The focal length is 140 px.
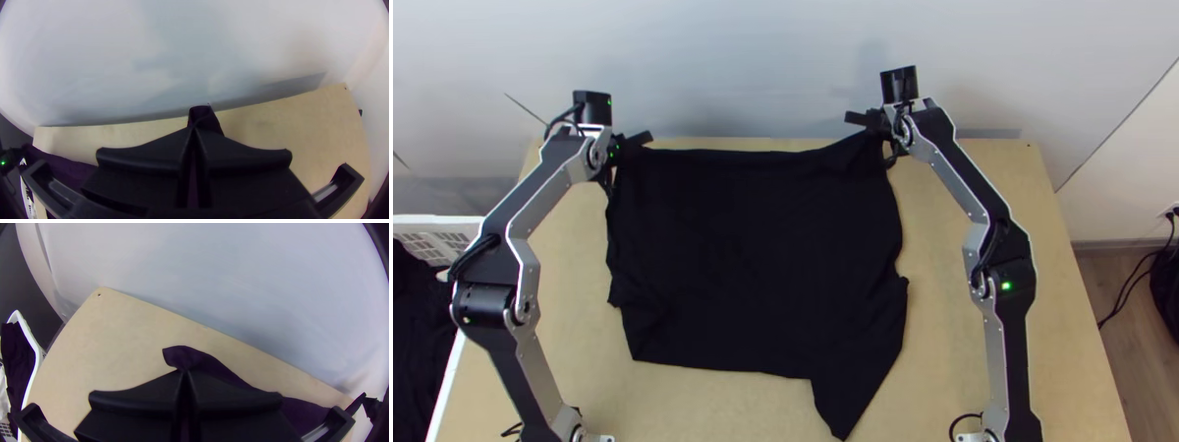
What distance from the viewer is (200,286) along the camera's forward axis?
0.724 ft

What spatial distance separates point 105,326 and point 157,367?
0.129m

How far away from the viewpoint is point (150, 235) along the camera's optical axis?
167 millimetres

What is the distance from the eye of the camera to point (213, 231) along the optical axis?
0.462ft

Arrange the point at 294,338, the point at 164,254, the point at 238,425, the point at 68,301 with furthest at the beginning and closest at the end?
the point at 68,301 > the point at 294,338 > the point at 164,254 > the point at 238,425

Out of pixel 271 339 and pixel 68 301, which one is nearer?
pixel 271 339

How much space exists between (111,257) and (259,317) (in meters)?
0.307

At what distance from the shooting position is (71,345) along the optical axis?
20.5 cm

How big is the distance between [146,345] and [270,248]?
0.239 meters

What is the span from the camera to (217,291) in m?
0.217

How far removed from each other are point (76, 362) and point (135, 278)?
19.6cm

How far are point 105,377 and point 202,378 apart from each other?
0.183 metres

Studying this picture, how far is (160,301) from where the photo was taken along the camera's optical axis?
0.278 metres

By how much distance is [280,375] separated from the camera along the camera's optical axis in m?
0.228

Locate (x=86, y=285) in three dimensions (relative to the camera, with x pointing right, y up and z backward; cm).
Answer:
(-28.3, 14.3, -31.0)

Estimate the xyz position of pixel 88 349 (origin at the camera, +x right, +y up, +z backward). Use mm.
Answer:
(-172, -25, -208)

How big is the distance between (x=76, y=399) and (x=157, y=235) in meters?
0.288

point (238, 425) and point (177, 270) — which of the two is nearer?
point (238, 425)

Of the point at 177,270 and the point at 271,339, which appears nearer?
the point at 177,270

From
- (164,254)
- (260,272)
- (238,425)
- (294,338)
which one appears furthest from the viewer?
(294,338)

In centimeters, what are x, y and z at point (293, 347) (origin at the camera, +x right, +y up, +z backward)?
(24.3, -2.7, -24.2)

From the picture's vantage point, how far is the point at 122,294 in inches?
11.02

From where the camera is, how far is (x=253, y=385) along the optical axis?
0.702 ft
